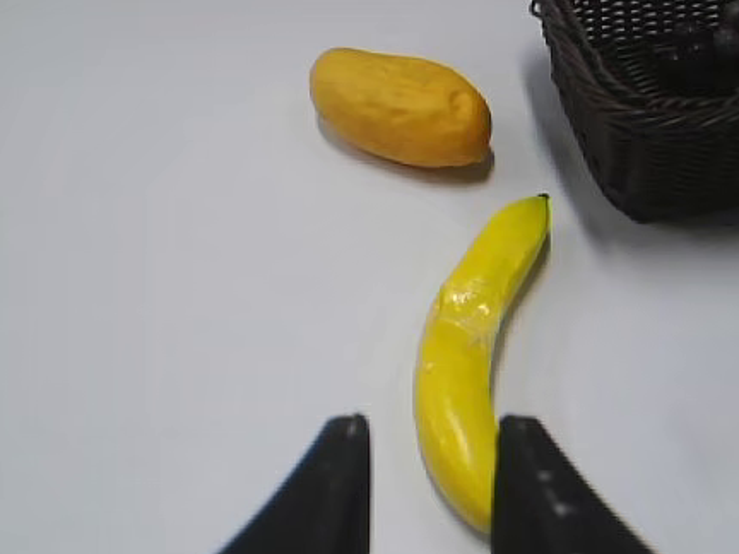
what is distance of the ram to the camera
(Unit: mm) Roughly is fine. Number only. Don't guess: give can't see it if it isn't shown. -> can't see it
Where in the image can you see the black basket? Don't guess: give can't see it if it isn't shown. -> (668, 141)
Compute the depth of the point at (524, 5) in camera coordinates. (Unit: mm) Roughly is fine. Number only. -> 577
Between the point at (45, 351) and the point at (108, 310), how far is it (mm)? Roughly is fine. Number only. -> 34
